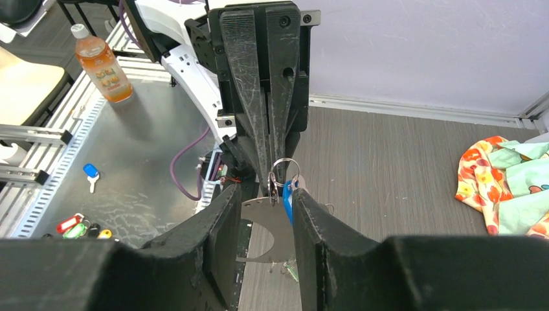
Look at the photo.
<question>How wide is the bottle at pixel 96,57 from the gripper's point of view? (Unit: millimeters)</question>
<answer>80 mm</answer>
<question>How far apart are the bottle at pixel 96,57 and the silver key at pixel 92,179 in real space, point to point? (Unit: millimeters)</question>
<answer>288 mm</answer>
